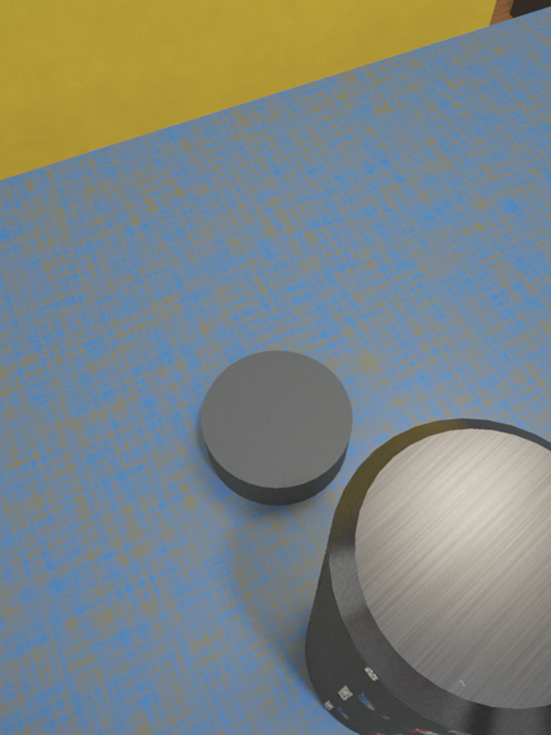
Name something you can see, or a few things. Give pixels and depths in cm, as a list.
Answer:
- can (439, 586): 10.6 cm

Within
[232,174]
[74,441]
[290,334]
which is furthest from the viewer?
[232,174]

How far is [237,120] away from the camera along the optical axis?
35.5 centimetres

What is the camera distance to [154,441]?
0.264 metres

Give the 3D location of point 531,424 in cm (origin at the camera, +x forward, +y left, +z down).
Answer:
(26.6, -10.3, 2.3)

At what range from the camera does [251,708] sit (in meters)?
0.217

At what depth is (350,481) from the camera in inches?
4.66

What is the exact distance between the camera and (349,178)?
13.14 inches

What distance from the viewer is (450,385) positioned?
0.275m

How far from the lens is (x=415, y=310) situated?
29.4cm

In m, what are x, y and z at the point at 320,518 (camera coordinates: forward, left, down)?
(0.248, -0.017, 0.057)

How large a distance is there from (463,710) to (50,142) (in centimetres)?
43.9

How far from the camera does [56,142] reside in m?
0.447

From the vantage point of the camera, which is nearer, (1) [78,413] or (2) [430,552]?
(2) [430,552]

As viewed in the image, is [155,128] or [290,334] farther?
[155,128]

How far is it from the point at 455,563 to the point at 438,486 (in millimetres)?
13

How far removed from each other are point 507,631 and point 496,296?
0.713 feet

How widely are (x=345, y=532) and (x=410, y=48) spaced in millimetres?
497
